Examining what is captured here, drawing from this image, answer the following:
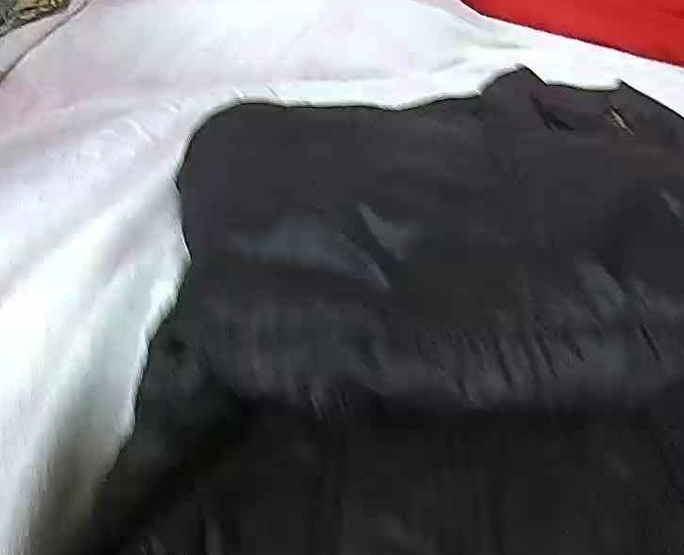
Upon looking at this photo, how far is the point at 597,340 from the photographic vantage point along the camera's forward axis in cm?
17.1

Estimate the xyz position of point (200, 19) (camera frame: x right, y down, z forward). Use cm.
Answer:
(-13.0, -25.1, 50.2)

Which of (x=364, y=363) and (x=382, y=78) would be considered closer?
(x=364, y=363)

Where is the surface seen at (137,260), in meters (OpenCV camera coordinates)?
(-0.096, -0.011, 0.263)

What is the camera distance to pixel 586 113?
1.193 ft

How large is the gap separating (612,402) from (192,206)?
17.3 cm

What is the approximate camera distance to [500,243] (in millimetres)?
195

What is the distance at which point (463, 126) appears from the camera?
0.924 ft

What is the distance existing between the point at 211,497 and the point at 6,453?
9.4cm

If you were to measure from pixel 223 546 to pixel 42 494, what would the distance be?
0.076 metres

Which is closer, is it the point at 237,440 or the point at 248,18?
the point at 237,440

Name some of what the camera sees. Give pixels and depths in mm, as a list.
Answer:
- black jacket (536,353): 170 mm

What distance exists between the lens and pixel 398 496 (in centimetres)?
15.5

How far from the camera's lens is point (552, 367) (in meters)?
0.168

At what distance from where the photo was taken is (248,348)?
0.168 m

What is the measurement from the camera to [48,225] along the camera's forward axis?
29.7 cm

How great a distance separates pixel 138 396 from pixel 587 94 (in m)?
0.400

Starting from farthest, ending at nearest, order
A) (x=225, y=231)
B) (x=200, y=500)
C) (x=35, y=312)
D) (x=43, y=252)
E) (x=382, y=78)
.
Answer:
(x=382, y=78) > (x=43, y=252) > (x=35, y=312) > (x=225, y=231) > (x=200, y=500)
